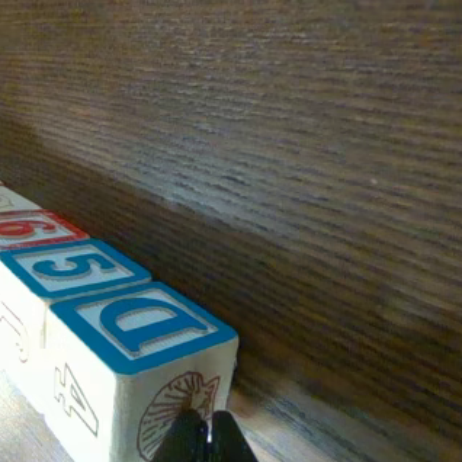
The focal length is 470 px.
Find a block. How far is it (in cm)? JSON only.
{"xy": [137, 355], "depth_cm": 8.8}
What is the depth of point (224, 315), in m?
0.107
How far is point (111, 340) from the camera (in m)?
0.092
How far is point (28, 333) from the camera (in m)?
0.109
